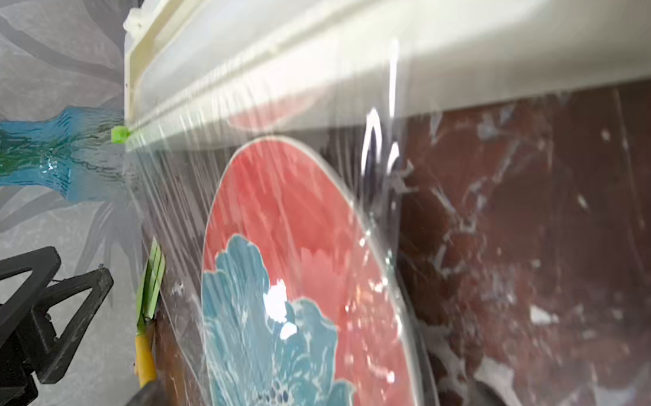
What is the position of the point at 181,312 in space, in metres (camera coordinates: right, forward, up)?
(-0.170, 0.473, -0.117)

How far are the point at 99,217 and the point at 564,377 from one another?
711mm

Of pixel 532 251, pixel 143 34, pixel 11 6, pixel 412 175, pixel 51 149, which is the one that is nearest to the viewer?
pixel 532 251

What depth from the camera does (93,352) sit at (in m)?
0.665

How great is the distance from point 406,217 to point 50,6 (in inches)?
28.98

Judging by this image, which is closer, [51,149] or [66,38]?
[51,149]

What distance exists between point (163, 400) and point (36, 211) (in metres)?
0.678

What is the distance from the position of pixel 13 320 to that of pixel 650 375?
29.9 centimetres

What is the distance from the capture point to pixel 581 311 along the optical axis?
0.401 ft

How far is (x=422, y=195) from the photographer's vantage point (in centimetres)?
16.8

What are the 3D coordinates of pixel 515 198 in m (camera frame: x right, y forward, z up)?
(0.063, 0.136, 0.002)

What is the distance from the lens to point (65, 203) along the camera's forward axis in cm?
64.5

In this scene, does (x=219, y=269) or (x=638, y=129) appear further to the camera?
(x=219, y=269)

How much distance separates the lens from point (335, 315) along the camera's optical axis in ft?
0.661

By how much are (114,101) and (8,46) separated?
0.546 ft

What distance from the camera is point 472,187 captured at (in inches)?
5.86

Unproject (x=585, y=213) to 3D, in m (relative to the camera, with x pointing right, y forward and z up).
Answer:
(0.075, 0.119, -0.002)

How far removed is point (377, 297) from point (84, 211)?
25.80 inches

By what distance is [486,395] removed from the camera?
0.090 metres

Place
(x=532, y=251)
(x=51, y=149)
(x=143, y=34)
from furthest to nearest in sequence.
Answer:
(x=51, y=149)
(x=143, y=34)
(x=532, y=251)

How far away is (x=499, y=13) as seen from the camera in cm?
5.8

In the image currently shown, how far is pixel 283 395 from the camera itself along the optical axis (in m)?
0.249
